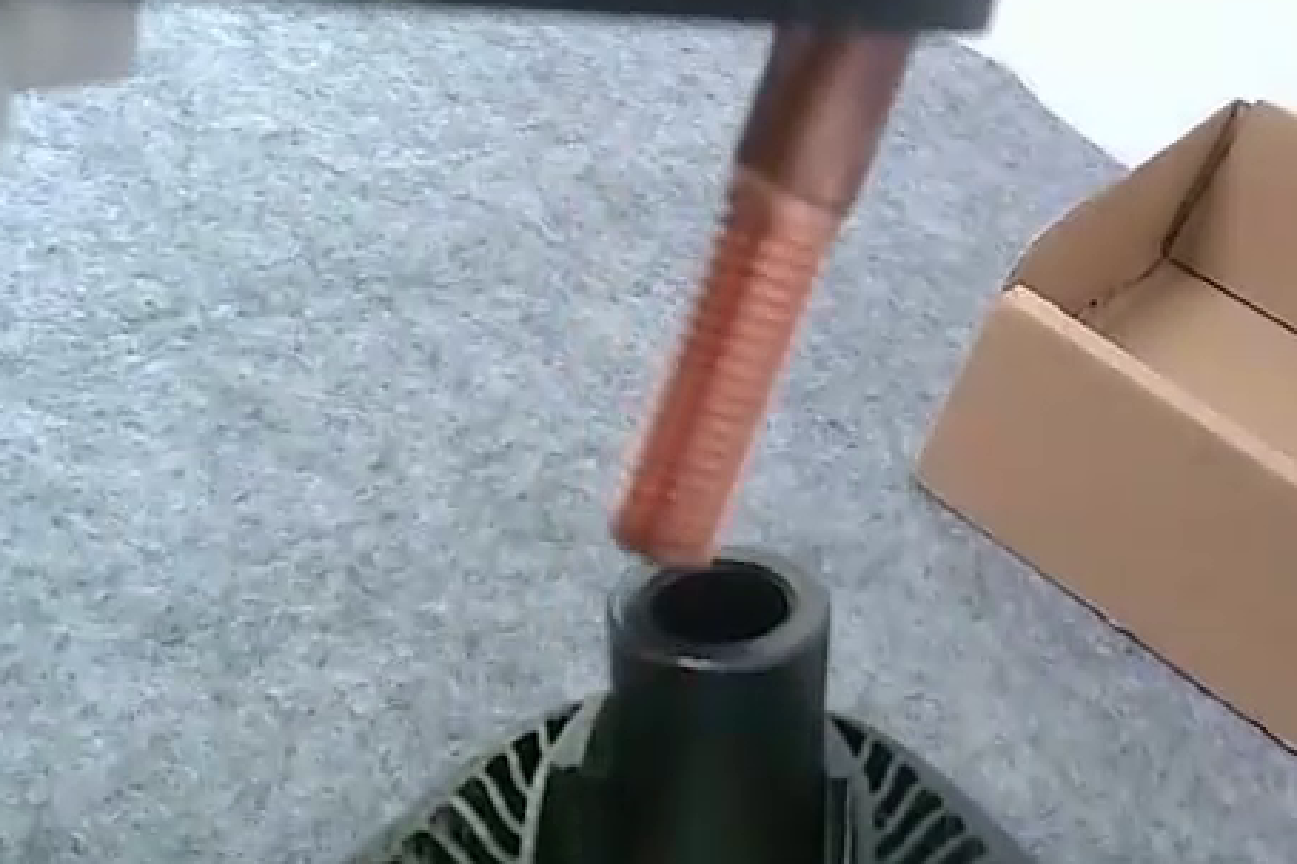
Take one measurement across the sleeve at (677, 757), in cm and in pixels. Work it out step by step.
Physical size ≈ 2.1 cm
Edge pixels: (590, 744), (824, 781)
Apparent size = sqrt((824 - 590)^2 + (781 - 744)^2) = 237 px
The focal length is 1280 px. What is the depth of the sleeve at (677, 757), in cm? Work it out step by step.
Depth = focal length * physical size / apparent size = 1280 * 2.1 / 237 = 11.3 cm
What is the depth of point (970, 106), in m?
0.52
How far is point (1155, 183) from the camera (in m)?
0.40
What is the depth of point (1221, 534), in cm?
30.4
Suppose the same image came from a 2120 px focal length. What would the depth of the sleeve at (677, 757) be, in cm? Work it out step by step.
Depth = focal length * physical size / apparent size = 2120 * 2.1 / 237 = 18.8 cm
